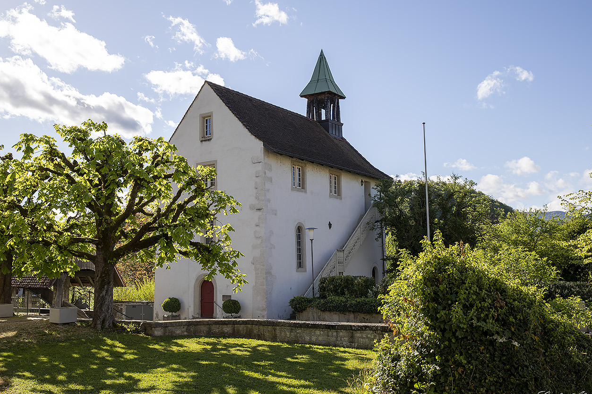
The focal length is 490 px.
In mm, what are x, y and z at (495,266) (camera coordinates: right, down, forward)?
(2742, 961, 6813)

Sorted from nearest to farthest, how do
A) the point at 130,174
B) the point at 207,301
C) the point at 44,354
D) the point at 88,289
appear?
the point at 44,354 → the point at 130,174 → the point at 207,301 → the point at 88,289

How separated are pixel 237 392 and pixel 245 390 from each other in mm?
214

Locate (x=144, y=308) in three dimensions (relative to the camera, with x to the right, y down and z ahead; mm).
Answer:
(-8129, 6017, 26363)

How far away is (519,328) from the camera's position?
246 inches

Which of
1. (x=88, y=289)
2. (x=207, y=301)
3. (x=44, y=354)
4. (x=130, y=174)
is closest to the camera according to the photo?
(x=44, y=354)

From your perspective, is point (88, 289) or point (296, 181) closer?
point (296, 181)

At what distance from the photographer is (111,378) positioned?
9708mm

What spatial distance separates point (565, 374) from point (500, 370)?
1.46 metres

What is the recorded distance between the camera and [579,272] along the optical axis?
2461 cm

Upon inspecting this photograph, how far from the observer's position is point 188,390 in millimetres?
8787

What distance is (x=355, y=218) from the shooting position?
1134 inches

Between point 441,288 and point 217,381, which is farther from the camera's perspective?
point 217,381

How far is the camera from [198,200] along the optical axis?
53.9 feet

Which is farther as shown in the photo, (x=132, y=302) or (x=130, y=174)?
(x=132, y=302)

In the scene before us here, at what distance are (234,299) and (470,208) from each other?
15359 millimetres

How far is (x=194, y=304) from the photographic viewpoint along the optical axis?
23.0 meters

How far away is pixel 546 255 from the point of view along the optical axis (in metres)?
24.1

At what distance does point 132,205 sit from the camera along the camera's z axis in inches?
622

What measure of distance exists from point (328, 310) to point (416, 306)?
1438cm

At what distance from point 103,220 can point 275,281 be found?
858 cm

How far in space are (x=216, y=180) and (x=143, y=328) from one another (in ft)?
29.4

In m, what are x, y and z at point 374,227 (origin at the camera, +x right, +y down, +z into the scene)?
(4.60, 1.79, 28.76)
